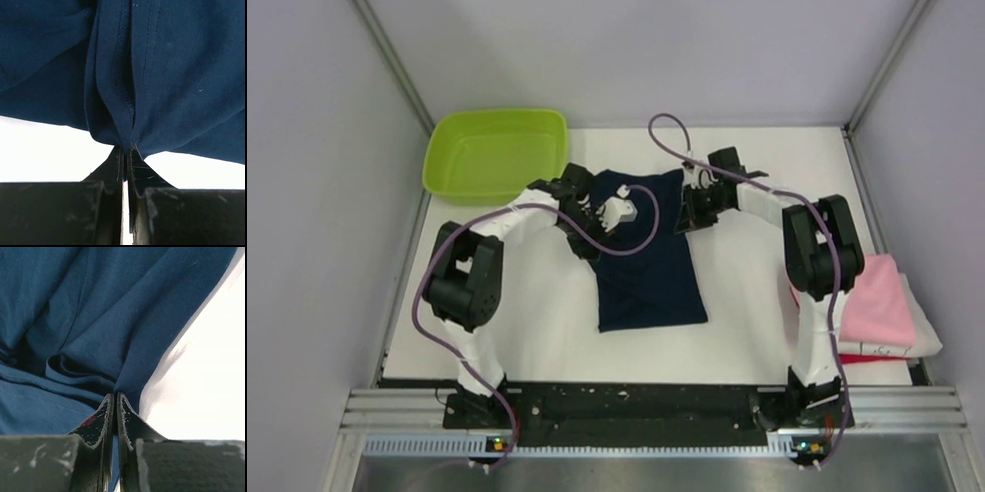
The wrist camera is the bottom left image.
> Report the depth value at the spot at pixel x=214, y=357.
approx. 11.8 centimeters
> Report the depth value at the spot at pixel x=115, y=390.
approx. 14.4 centimeters
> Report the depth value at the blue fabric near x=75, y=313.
approx. 15.2 centimeters
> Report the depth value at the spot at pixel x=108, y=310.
approx. 13.5 centimeters
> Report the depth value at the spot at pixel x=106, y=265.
approx. 12.9 centimeters
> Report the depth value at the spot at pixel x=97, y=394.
approx. 15.7 centimeters
